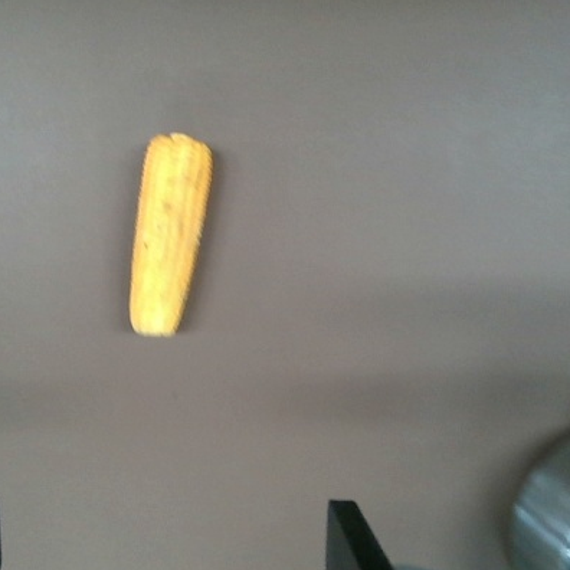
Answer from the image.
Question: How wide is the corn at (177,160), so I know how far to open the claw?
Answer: 48mm

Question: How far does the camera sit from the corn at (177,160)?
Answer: 408mm

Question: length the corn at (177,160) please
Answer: 154mm

